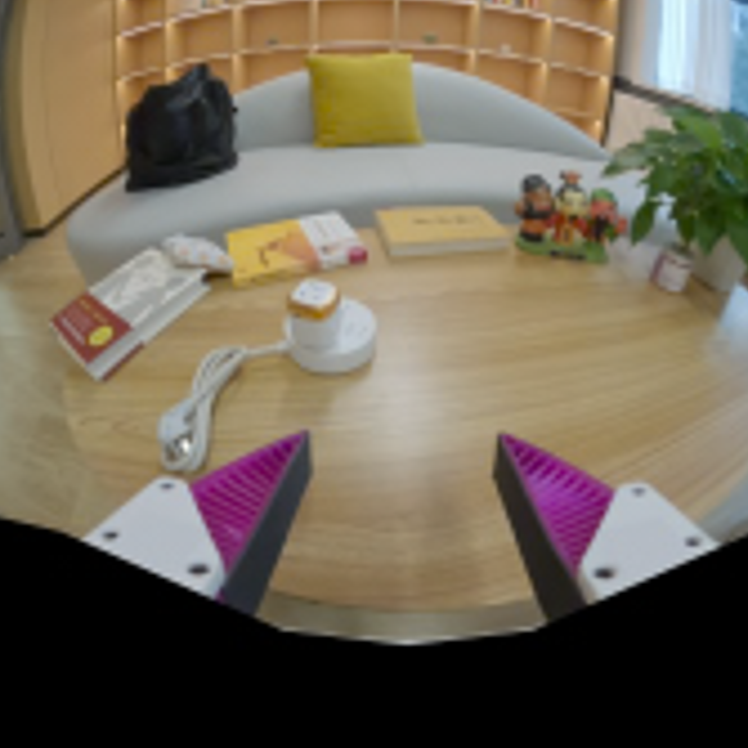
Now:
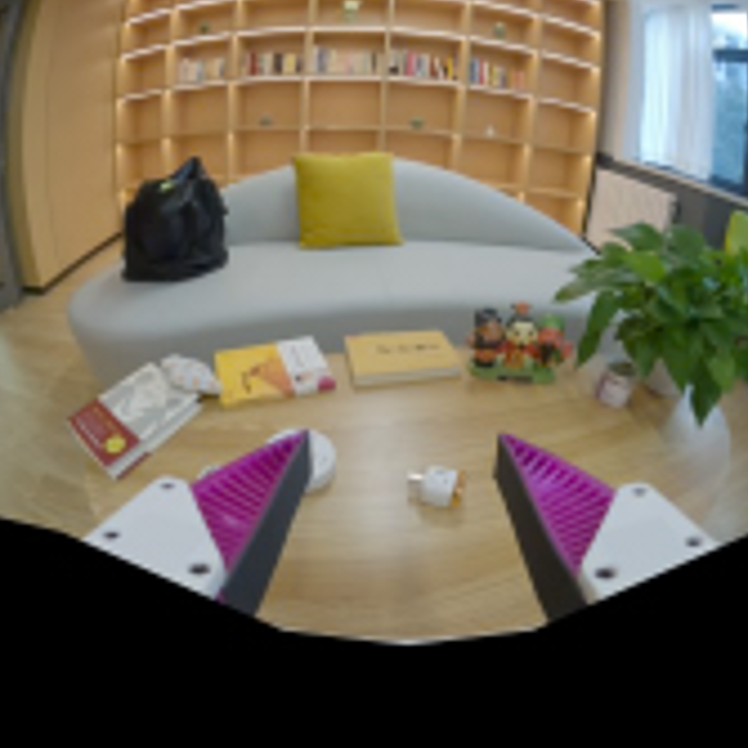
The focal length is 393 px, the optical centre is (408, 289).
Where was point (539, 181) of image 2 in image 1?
[556, 100]
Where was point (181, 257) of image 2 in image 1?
[188, 158]
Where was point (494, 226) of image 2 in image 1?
[519, 129]
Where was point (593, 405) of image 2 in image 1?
[649, 287]
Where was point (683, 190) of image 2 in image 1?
[703, 116]
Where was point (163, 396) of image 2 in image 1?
[163, 276]
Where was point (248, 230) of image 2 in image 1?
[259, 135]
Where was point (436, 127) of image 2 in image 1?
[450, 43]
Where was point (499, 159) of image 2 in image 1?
[515, 76]
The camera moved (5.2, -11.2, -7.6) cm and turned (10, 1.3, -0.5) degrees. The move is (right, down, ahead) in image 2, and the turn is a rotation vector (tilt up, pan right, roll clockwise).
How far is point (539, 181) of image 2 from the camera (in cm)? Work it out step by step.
In image 1: (556, 100)
Lens distortion: too large to triangulate
Depth ~ 321.1 cm
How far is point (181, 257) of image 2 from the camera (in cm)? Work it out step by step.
In image 1: (188, 158)
Lens distortion: too large to triangulate
Depth ~ 107.3 cm
